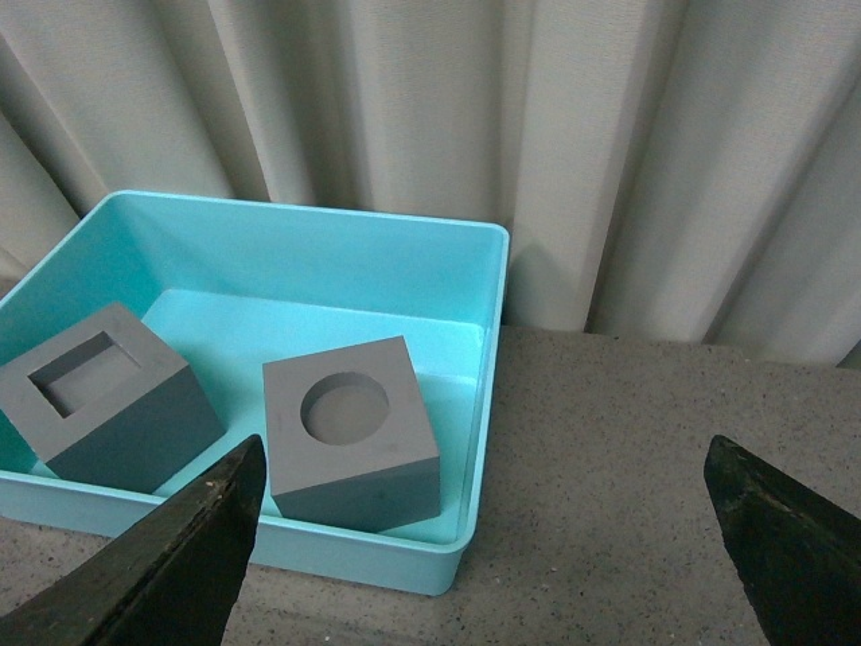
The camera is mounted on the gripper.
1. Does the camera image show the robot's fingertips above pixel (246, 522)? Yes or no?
Yes
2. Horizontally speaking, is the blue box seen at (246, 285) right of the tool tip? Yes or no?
No
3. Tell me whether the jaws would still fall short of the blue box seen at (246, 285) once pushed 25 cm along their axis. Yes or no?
Yes
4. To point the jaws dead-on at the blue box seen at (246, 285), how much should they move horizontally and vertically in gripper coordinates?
Left by 17.3 cm / down by 13.5 cm
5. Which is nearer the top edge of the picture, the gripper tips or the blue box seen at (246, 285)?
The blue box seen at (246, 285)
